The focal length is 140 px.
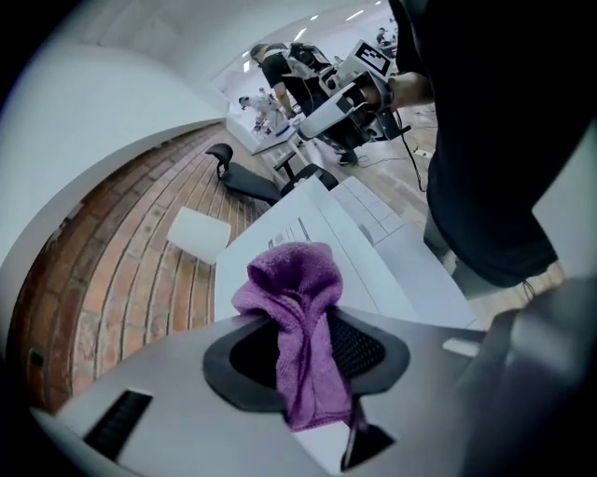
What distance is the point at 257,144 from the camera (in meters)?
2.317

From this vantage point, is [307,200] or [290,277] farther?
[307,200]

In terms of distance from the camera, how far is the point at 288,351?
0.081m

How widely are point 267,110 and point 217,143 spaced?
1.878 metres

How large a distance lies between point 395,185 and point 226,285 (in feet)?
5.028

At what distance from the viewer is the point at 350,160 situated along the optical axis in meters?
1.625

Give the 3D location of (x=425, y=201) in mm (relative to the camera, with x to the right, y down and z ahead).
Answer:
(1054, -312, 947)

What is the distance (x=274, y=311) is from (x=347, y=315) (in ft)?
0.160

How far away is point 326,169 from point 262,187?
1203mm

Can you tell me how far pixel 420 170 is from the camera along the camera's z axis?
108.6cm

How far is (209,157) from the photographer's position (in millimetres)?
930

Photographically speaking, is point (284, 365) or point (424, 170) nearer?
point (284, 365)

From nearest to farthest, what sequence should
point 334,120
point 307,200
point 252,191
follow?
point 334,120 < point 307,200 < point 252,191

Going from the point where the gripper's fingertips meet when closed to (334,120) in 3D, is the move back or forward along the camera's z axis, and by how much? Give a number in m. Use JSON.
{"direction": "forward", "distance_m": 0.038}

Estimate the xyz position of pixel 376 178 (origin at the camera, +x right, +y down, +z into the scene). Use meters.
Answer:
(0.801, -0.642, 1.338)

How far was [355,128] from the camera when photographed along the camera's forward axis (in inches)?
7.84

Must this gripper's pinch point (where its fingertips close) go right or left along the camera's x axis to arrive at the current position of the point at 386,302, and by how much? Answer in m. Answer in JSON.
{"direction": "right", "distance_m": 0.065}

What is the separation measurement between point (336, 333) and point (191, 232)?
1.462ft

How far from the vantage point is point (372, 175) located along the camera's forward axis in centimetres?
138.1

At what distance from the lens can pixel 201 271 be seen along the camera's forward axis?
1.461 feet

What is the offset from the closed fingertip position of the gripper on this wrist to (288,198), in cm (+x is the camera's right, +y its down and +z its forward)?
(-3.0, -12.4, 13.6)

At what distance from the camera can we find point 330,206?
0.184 meters

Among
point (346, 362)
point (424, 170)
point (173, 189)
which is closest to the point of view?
point (346, 362)

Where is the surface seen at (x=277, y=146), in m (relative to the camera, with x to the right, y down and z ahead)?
(-0.271, -1.050, 1.435)

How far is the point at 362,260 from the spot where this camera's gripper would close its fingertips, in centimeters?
6.5

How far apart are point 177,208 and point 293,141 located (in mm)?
1339

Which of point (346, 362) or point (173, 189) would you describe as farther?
point (173, 189)
